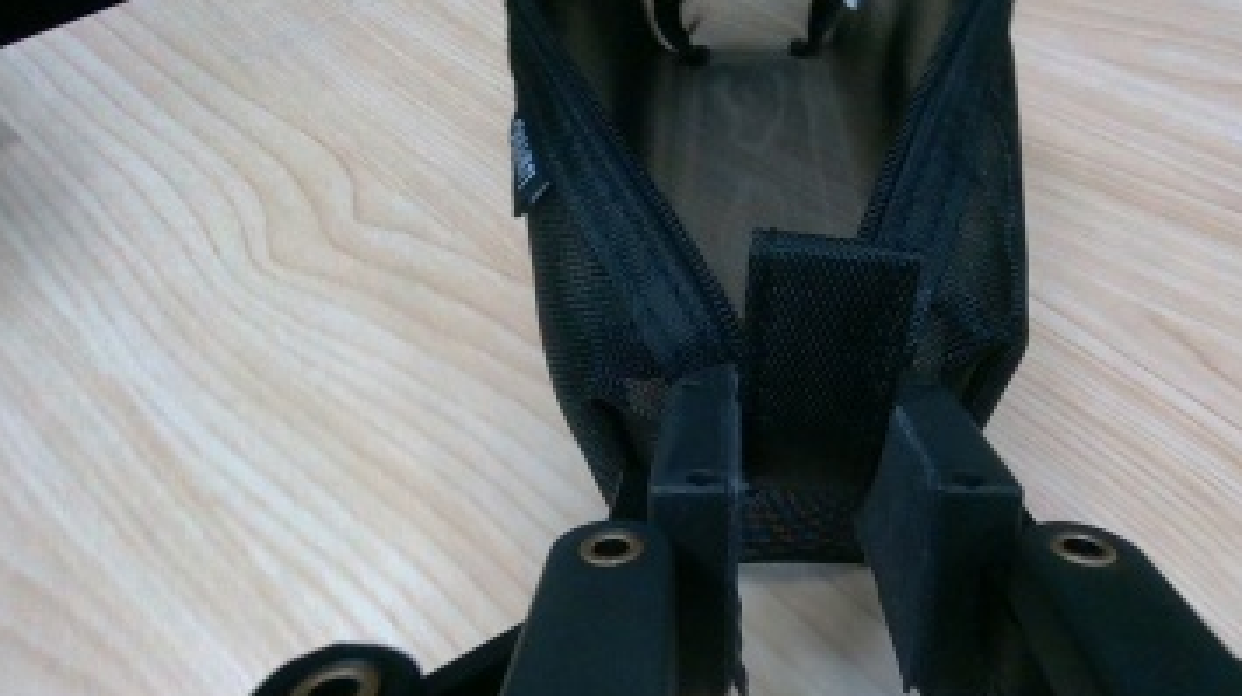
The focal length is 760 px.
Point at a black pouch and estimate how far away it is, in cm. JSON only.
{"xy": [771, 190], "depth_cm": 21.6}
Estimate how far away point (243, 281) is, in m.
0.206
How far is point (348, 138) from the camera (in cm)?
24.6
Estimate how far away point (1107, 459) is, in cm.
16.2
